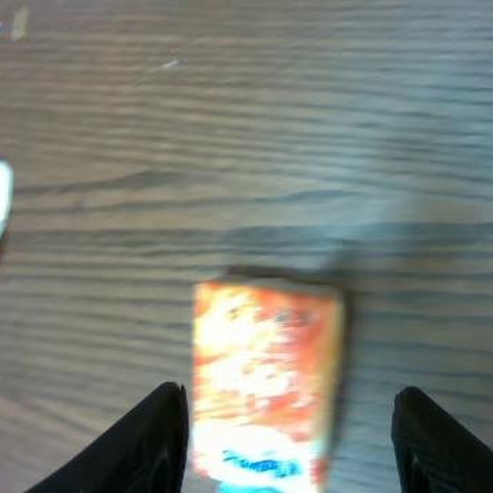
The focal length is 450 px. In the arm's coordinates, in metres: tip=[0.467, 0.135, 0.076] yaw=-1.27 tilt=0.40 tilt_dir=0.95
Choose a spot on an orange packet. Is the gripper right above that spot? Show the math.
Orange packet: at (269, 321)
Going straight down, the gripper lands at: (336, 329)
Offset right in the image ≈ -0.023 m
Offset up in the image ≈ 0.002 m
Image right, in the arm's axes = (cos(yaw), sin(yaw)) = (cos(-1.27), sin(-1.27)) = (0.296, -0.955)
Image up, in the arm's axes = (-sin(yaw), cos(yaw)) = (0.955, 0.296)
Move = offset right × image right + offset up × image up = -0.023 × (0.296, -0.955) + 0.002 × (0.955, 0.296) = (-0.005, 0.023) m
Goal = tip + move = (0.467, 0.135) + (-0.005, 0.023) = (0.462, 0.158) m
Distance to move = √((-0.005)² + 0.023²) = 0.024 m
Lined up (within 0.02 m)? 0.024 ≥ 0.02, so no
